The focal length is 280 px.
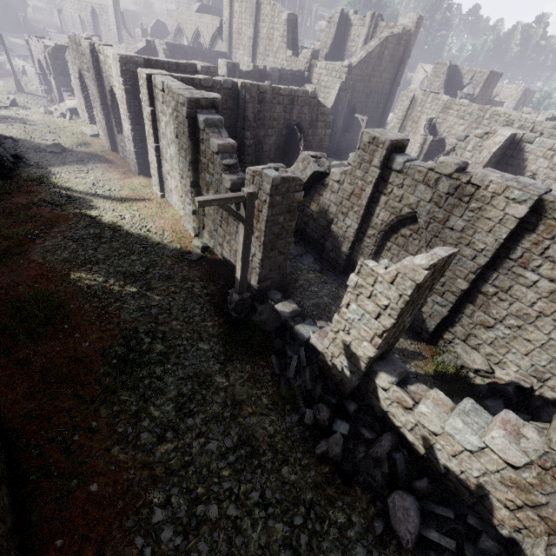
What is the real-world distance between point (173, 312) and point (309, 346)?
4.87 m

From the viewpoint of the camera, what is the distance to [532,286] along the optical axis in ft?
26.3

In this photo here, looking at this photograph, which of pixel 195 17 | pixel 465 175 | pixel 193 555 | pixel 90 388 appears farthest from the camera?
pixel 195 17

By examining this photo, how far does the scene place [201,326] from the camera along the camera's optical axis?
31.1ft

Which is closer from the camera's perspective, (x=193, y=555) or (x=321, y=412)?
(x=193, y=555)

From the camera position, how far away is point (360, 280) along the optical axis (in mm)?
6148

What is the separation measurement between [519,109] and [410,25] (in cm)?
2938

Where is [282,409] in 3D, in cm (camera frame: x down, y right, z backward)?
(357, 13, -754)

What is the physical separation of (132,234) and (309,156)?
9058 millimetres

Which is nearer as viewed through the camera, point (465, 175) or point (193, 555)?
point (193, 555)

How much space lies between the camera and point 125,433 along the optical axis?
6.59 m

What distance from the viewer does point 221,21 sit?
117 feet

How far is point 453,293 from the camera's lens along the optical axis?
9516 mm

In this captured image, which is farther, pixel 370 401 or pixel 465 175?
pixel 465 175

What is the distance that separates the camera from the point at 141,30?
42.9m

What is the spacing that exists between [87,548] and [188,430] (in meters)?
2.49

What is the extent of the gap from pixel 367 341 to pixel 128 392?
20.6 ft

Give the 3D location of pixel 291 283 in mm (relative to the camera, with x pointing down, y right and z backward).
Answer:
(248, 591, -12203)

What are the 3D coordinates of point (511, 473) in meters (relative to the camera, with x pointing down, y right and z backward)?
(3.58, 4.28, -5.10)

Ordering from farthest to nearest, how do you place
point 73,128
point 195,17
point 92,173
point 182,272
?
point 195,17 → point 73,128 → point 92,173 → point 182,272

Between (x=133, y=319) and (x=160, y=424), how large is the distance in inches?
148

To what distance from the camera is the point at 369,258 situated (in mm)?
12328

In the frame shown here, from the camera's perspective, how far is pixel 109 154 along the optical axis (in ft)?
67.6
